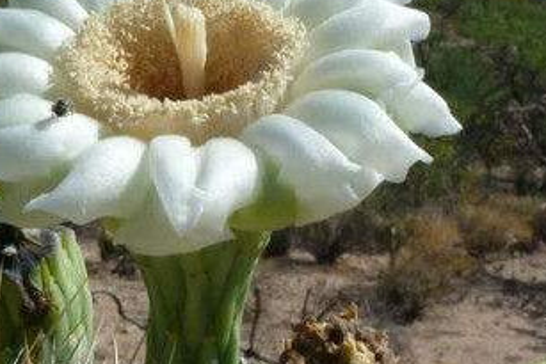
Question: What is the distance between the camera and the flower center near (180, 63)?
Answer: 36.1 centimetres

